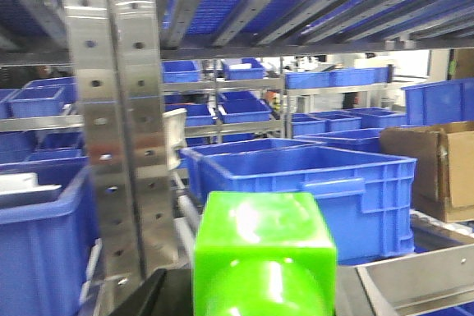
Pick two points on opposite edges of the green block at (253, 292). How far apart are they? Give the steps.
Physical size: about 3.0 cm
Endpoints: (192, 292), (334, 292)
Size in pixels = 334 - 192 = 142 px
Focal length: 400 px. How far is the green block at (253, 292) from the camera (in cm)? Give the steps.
Depth = focal length * physical size / size in pixels = 400 * 3.0 / 142 = 8.5 cm
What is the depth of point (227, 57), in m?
1.270
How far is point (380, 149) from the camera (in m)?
0.992
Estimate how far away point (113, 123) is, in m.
0.531
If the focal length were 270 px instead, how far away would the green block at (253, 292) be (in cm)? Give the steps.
Depth = focal length * physical size / size in pixels = 270 * 3.0 / 142 = 5.7 cm
